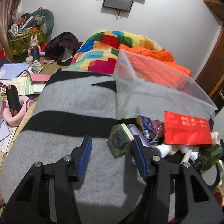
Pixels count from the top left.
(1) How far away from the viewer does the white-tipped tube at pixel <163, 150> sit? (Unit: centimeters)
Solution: Its depth is about 12.2 centimeters.
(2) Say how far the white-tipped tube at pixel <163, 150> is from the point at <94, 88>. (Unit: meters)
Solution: I get 0.159 meters.
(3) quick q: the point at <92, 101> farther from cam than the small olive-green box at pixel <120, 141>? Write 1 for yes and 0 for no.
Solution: 1
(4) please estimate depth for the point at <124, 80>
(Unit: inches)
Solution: About 6.6 inches from the camera.
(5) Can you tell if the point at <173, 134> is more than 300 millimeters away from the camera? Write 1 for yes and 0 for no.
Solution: 0
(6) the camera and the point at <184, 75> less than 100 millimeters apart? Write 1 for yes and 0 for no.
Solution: 0
